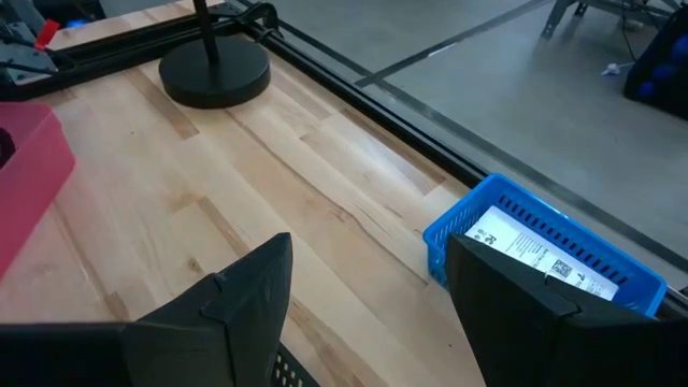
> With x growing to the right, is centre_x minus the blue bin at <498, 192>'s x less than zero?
Yes
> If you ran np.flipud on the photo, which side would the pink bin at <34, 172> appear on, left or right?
Left
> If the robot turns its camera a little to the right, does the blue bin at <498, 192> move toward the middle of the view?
Yes
